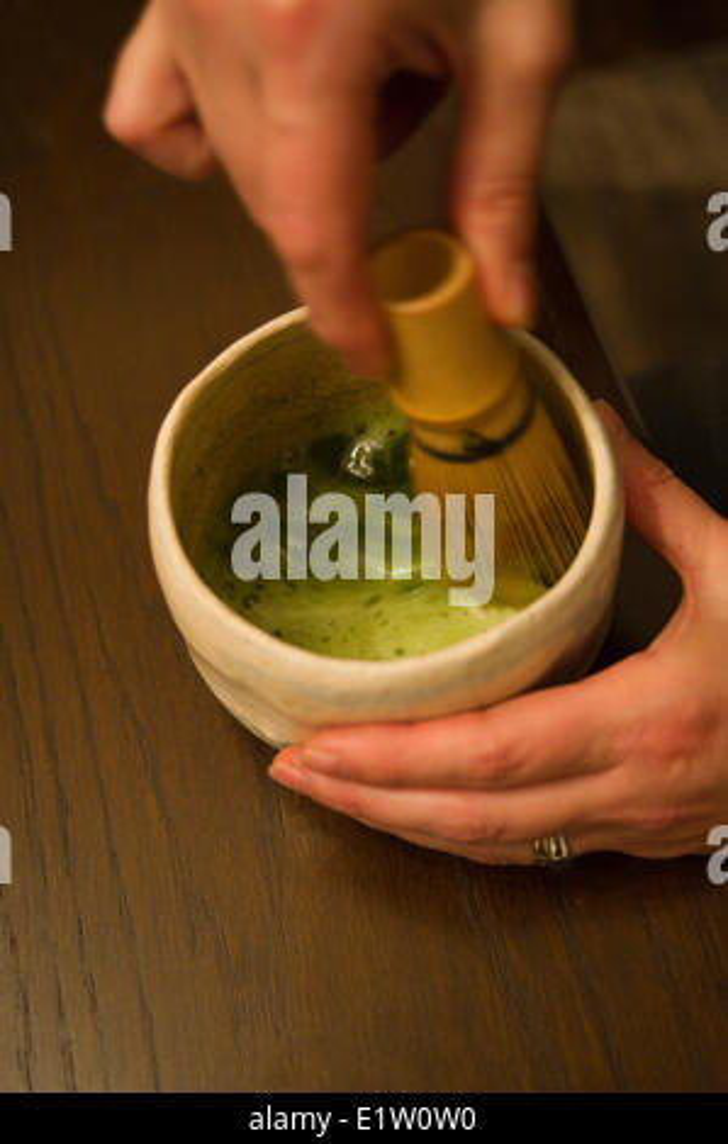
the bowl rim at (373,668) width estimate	11.7 cm.
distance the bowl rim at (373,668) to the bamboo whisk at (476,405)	7.1 cm.
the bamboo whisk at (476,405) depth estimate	48.5 cm.
